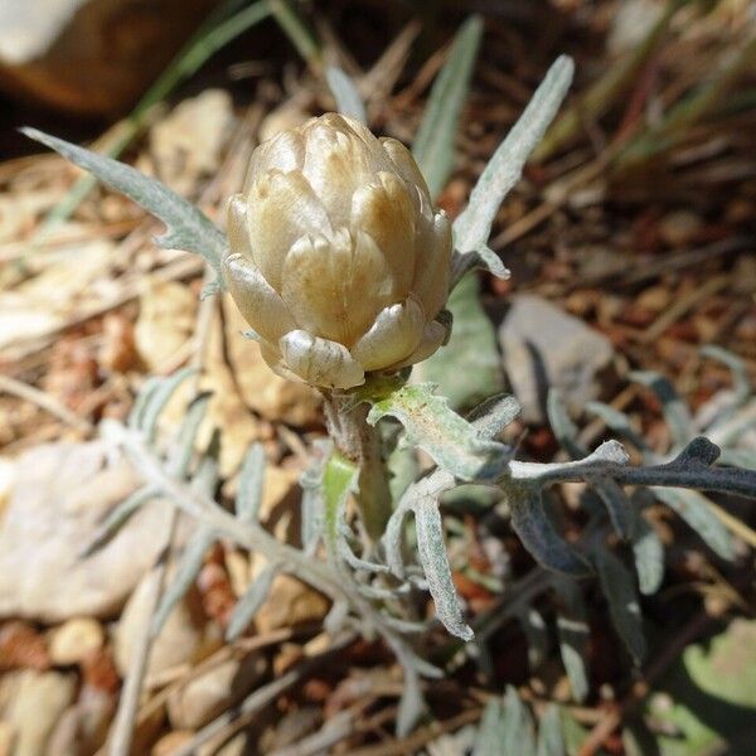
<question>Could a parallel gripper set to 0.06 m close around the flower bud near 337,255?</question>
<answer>yes</answer>
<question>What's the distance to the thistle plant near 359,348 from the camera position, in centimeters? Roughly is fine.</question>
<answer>Roughly 17 cm.</answer>
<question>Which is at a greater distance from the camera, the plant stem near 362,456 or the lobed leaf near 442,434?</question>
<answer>The farther one is the plant stem.</answer>
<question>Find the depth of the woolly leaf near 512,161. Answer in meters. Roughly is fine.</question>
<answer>The camera is 0.21 m from the woolly leaf near 512,161.</answer>
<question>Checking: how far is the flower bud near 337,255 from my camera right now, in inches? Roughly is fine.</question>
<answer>The camera is 7 in from the flower bud near 337,255.</answer>
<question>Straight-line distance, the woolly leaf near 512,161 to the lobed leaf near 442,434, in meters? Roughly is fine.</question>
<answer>About 0.06 m.</answer>
